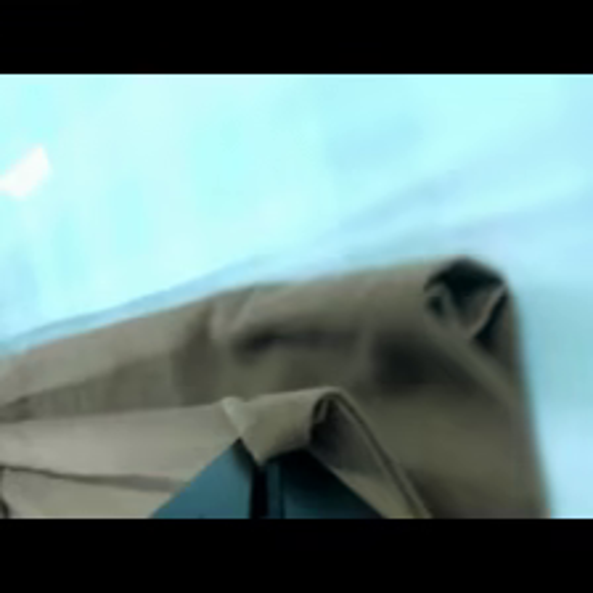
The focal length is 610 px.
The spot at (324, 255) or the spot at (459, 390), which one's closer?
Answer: spot at (459, 390)
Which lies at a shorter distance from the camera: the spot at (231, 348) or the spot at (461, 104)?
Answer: spot at (461, 104)
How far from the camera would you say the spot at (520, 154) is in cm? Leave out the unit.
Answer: 16.0
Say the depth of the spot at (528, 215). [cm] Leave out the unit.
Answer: 16.1
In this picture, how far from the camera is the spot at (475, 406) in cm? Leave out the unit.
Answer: 18.3
